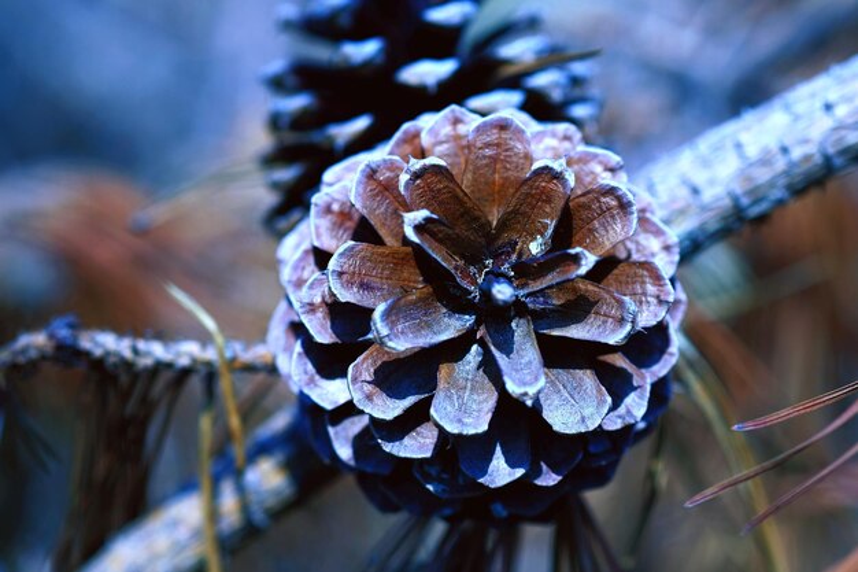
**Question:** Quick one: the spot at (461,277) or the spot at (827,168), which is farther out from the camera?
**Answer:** The spot at (827,168)

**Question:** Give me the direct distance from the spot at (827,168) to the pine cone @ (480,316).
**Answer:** 6.7 cm

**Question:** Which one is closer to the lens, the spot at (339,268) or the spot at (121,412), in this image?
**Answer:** The spot at (339,268)

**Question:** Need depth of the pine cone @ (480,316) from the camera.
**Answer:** 15.7 cm

